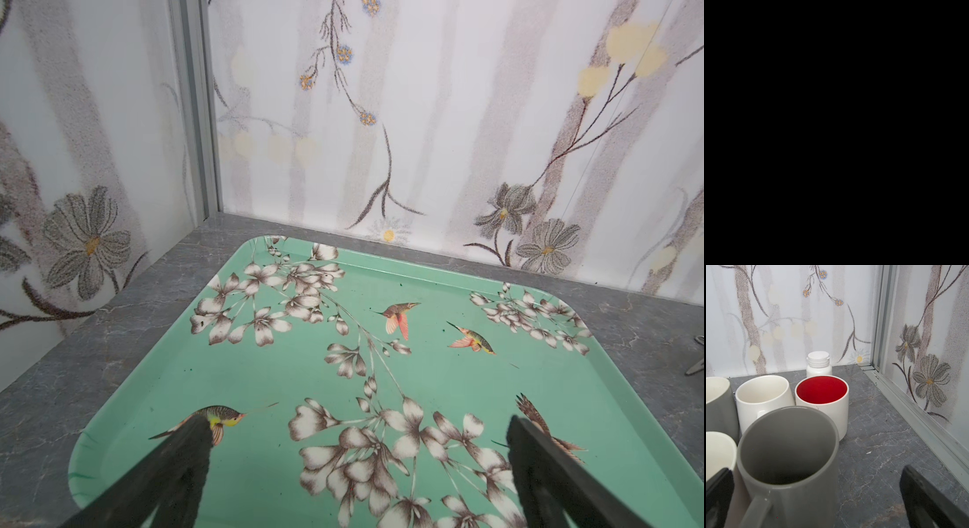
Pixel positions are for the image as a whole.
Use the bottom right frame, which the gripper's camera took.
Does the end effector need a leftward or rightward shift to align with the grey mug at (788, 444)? left
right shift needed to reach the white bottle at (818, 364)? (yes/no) Yes
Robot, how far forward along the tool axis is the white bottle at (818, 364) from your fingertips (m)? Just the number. 0.219
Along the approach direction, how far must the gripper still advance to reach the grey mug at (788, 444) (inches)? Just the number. 2.8
